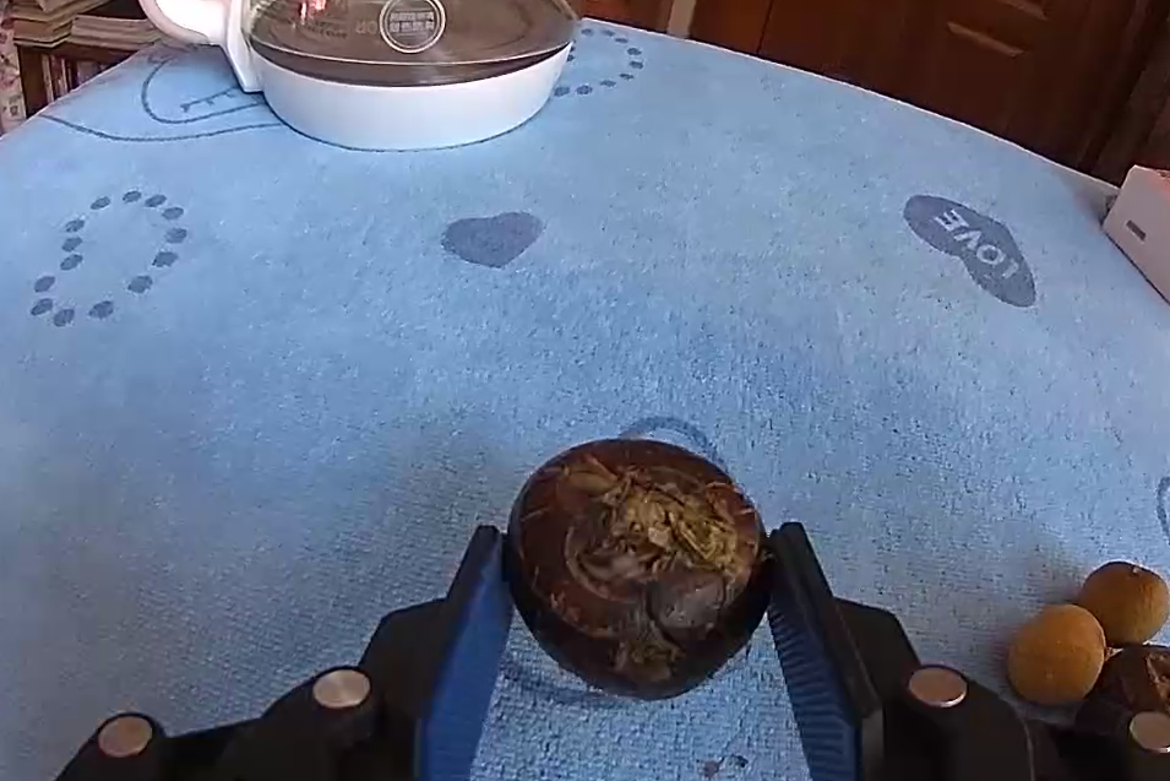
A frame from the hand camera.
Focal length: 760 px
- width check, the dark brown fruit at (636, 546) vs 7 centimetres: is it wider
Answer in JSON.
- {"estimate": false}
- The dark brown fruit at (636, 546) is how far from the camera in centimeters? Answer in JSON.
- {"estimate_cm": 10.6}
